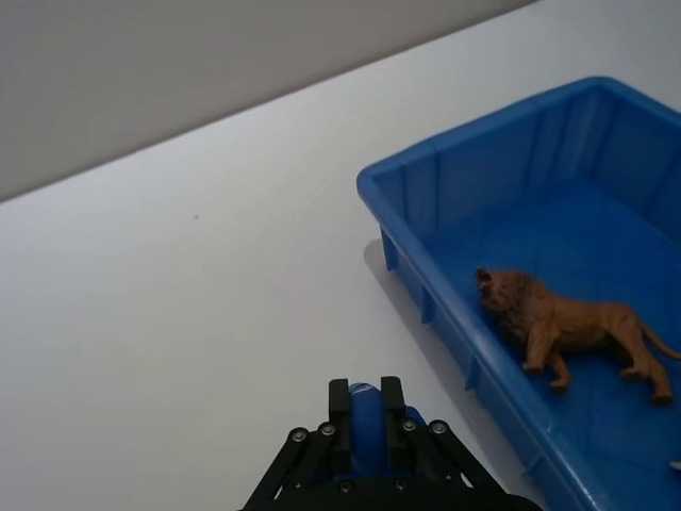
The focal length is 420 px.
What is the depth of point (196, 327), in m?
0.273
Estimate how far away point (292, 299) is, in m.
0.274
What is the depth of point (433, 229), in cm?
28.1
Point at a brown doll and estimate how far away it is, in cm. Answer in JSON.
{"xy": [570, 325], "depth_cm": 20.2}
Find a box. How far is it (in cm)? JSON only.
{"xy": [467, 129], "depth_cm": 24.5}
